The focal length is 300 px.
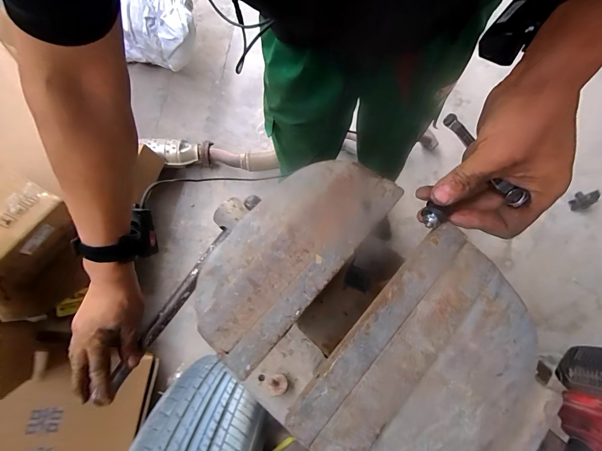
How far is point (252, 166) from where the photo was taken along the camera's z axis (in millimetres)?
1213

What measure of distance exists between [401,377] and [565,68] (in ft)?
0.80

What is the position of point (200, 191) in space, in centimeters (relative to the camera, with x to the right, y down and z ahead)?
(-43.0, -14.6, 128.4)

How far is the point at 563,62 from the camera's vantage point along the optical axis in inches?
8.10

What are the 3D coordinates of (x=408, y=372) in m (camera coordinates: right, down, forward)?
(0.080, 0.108, 0.222)

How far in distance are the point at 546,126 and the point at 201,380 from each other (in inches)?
28.27

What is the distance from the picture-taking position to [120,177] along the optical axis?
34.4 centimetres

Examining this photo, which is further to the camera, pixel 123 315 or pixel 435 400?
pixel 123 315

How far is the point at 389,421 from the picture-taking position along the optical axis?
21.3 cm

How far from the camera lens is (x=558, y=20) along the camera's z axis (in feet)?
0.72

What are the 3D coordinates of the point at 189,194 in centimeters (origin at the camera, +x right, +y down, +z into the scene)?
(-47.6, -13.1, 128.0)

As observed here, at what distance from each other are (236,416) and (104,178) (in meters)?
0.51

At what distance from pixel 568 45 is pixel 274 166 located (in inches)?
42.19

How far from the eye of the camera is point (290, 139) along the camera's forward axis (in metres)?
0.65

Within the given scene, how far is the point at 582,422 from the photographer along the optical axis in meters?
0.29

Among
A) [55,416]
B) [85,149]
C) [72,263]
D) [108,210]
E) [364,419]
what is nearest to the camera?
[364,419]

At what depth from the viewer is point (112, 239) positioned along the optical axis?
35.8 centimetres

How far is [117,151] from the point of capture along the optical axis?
33.1 cm

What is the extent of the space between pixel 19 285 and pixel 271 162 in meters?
0.89

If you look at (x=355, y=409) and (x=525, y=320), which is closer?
(x=355, y=409)

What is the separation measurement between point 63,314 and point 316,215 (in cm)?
102.1

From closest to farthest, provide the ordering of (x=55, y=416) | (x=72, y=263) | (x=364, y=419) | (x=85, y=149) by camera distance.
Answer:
1. (x=364, y=419)
2. (x=85, y=149)
3. (x=55, y=416)
4. (x=72, y=263)

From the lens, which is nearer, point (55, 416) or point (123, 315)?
point (123, 315)
